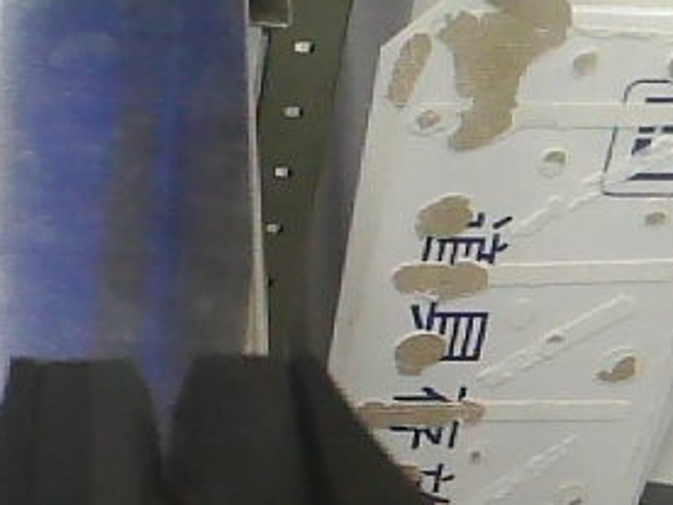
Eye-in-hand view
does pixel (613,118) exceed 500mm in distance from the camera Yes
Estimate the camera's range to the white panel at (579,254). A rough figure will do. I'd estimate 97cm.
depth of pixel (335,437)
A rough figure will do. 10cm, roughly.
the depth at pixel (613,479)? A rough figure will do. Pixel (613,479) sits about 114cm away.
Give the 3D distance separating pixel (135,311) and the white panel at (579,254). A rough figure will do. Approximately 72cm.
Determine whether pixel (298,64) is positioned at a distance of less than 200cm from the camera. Yes
